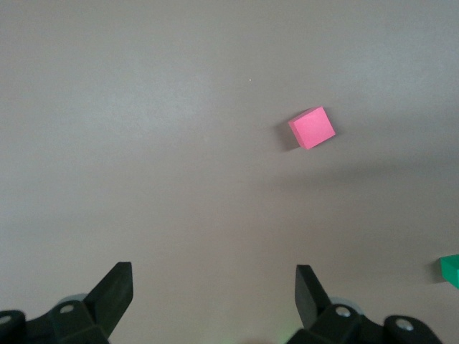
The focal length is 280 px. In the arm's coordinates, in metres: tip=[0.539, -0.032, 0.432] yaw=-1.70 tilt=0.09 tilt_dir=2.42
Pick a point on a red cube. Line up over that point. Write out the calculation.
Red cube: at (312, 127)
Spot straight below the gripper: (237, 170)
Gap right in the picture ≈ 0.141 m
Gap up in the picture ≈ 0.086 m
Picture right, in the arm's axes = (cos(yaw), sin(yaw)) = (cos(-1.70), sin(-1.70)) = (-0.129, -0.992)
Picture up, in the arm's axes = (-sin(yaw), cos(yaw)) = (0.992, -0.129)
Move = gap right · picture right + gap up · picture up = 0.141 · (-0.129, -0.992) + 0.086 · (0.992, -0.129) = (0.067, -0.151) m
Goal = tip + move = (0.539, -0.032) + (0.067, -0.151) = (0.606, -0.183) m
Distance to move = √(0.067² + (-0.151)²) = 0.165 m
Lined up already (within 0.02 m)? 0.165 ≥ 0.02, so no
